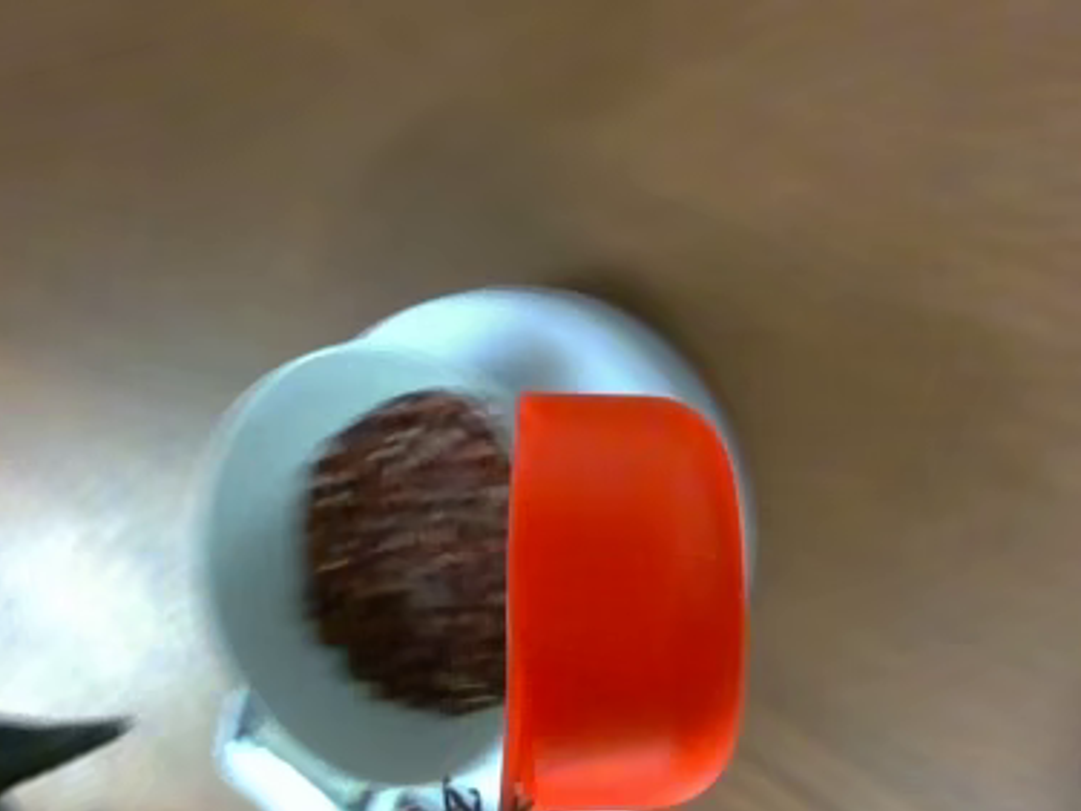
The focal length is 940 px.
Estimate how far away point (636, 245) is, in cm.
29.6
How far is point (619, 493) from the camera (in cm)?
10.6
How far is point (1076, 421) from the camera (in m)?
0.249
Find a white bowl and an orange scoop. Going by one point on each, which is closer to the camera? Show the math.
White bowl: at (380, 743), depth ≈ 27.0 cm
Orange scoop: at (625, 521), depth ≈ 10.5 cm
Depths: 10.5 < 27.0
Closer to the camera: orange scoop
